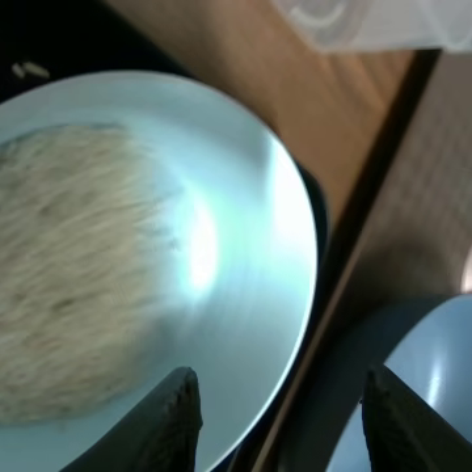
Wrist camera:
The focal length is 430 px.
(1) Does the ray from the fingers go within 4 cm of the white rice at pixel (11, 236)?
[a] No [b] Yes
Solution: [a]
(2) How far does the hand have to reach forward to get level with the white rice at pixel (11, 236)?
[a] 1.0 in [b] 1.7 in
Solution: [b]
